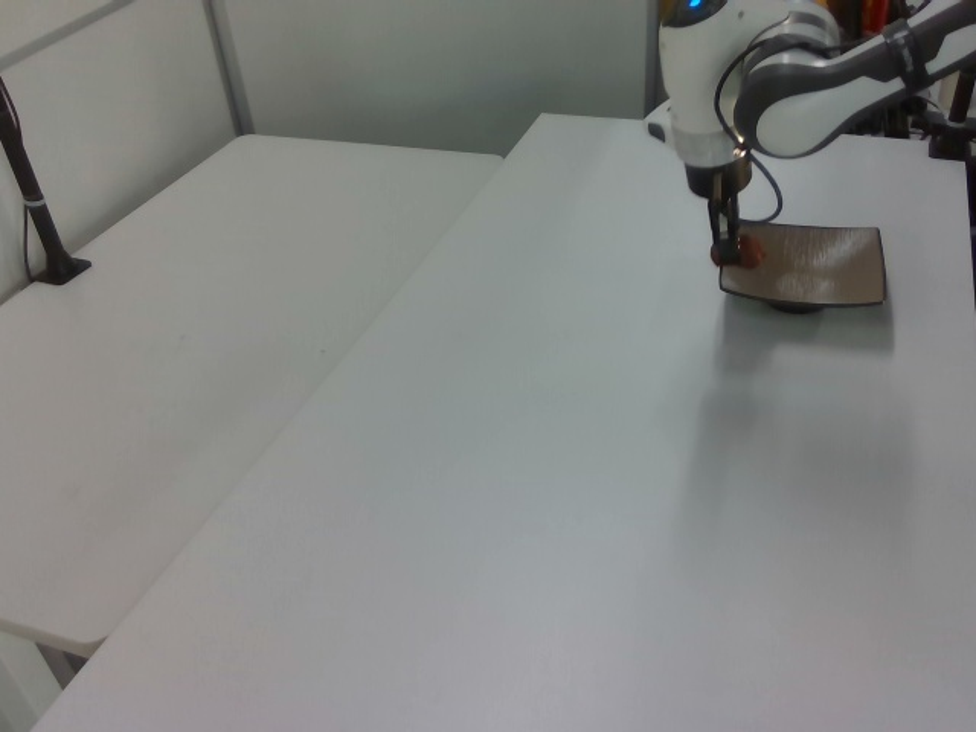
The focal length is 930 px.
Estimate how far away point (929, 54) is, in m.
0.83
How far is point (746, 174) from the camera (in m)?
1.08
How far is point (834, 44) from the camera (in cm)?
93.4
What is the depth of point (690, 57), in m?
0.95
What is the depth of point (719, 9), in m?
0.93
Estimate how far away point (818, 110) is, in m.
0.88
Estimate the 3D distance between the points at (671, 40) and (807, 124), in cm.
16.9
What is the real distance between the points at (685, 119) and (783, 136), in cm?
14.7
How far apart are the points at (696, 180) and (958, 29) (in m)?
0.33
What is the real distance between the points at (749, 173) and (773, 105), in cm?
20.7
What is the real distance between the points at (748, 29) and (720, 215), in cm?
23.2
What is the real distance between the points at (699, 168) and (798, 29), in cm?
19.5
